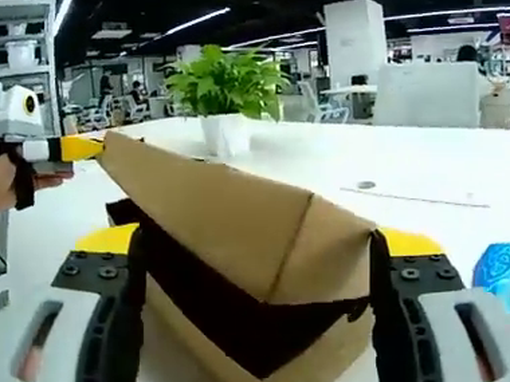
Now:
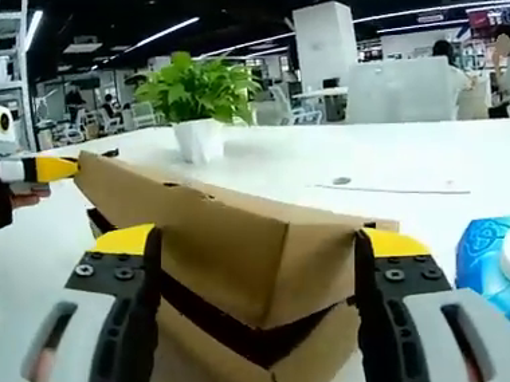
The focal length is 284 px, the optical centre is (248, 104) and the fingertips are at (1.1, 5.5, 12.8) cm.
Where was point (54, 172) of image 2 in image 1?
[78, 151]
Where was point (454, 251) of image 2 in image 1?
[471, 273]
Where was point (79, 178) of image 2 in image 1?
[104, 159]
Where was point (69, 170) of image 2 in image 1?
[93, 150]
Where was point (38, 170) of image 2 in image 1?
[62, 150]
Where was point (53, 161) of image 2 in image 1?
[78, 141]
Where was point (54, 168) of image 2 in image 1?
[79, 148]
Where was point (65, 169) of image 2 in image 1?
[89, 149]
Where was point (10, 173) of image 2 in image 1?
[34, 153]
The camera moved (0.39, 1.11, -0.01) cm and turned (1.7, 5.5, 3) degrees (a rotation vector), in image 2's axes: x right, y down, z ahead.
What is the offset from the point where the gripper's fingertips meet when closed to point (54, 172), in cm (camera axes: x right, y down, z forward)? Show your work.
In image 1: (78, 151)
Lens distortion: too large to triangulate
Depth ≈ 23.0 cm
Right of the camera ≈ -19.5 cm
Down from the camera ≈ 6.8 cm
Offset = (right, down, depth) - fingertips = (-19.5, 6.8, 23.0) - (1.1, 5.5, 12.8) = (-20.6, 1.3, 10.2) cm
Between the fingers? no
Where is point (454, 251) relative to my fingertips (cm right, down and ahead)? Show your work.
In image 1: (471, 273)
Lens distortion: too large to triangulate
Depth ≈ 22.5 cm
Right of the camera ≈ 23.5 cm
Down from the camera ≈ 16.8 cm
Offset = (right, down, depth) - fingertips = (23.5, 16.8, 22.5) - (1.1, 5.5, 12.8) = (22.4, 11.3, 9.7) cm
Between the fingers? no
